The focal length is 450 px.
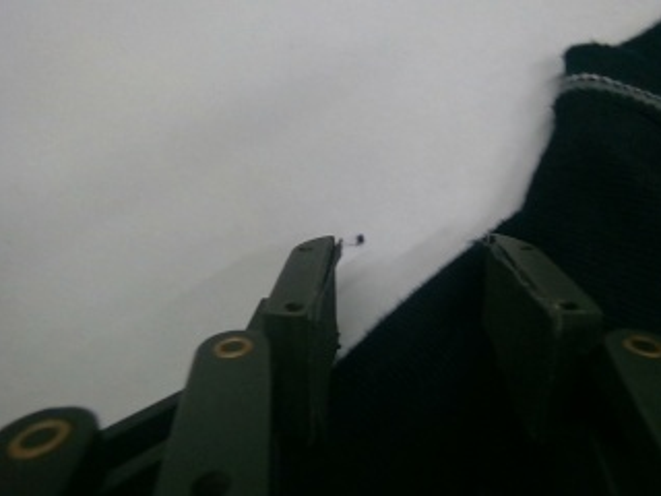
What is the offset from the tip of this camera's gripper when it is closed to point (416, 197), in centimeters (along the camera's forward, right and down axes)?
(1.2, 0.5, -2.2)

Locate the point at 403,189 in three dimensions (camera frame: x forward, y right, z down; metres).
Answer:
(0.125, 0.021, -0.017)

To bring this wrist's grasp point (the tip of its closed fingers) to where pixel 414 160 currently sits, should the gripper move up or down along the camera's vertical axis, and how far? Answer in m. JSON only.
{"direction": "up", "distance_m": 0.033}

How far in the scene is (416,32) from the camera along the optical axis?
150 mm

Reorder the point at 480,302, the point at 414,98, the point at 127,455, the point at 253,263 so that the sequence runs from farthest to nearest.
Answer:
the point at 414,98, the point at 253,263, the point at 480,302, the point at 127,455

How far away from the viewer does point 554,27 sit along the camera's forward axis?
152 mm

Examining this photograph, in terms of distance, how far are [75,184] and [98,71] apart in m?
0.04

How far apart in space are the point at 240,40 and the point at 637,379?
0.14 m

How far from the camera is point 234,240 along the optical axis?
0.390ft

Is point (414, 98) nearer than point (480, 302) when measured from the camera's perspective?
No

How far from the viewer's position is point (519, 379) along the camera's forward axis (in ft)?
0.26

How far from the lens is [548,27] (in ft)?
0.50

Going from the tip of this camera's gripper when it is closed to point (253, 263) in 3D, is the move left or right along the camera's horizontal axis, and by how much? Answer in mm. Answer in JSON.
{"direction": "left", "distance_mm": 38}

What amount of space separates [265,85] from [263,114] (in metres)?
0.01

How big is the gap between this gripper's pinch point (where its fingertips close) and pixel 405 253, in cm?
0.8

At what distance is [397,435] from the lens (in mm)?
85

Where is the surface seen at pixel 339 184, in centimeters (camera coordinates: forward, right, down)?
(12.6, 0.3, -1.8)

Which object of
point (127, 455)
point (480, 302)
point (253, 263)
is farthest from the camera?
point (253, 263)

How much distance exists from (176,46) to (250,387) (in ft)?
0.41

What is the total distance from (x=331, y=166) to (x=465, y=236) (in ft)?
0.14

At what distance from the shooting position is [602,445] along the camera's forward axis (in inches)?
2.32

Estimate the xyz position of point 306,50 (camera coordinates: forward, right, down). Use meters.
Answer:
(0.146, -0.007, -0.064)

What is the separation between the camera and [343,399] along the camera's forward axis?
3.46 inches

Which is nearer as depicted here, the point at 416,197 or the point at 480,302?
the point at 480,302

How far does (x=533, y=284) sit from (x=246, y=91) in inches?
4.07

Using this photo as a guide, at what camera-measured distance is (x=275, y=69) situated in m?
0.14

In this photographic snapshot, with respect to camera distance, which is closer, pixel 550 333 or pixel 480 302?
pixel 550 333
